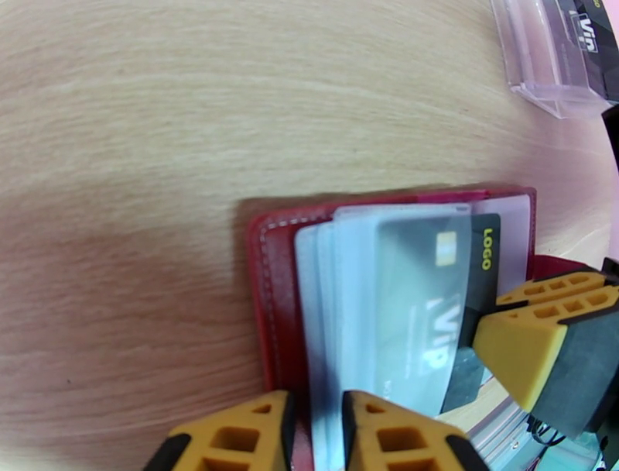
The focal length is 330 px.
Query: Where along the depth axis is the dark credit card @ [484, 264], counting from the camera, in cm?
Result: It's roughly 10.9 cm from the lens.
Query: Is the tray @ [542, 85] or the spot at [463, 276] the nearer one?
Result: The spot at [463, 276] is the nearer one.
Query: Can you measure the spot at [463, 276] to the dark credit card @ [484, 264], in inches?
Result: approx 0.5 in
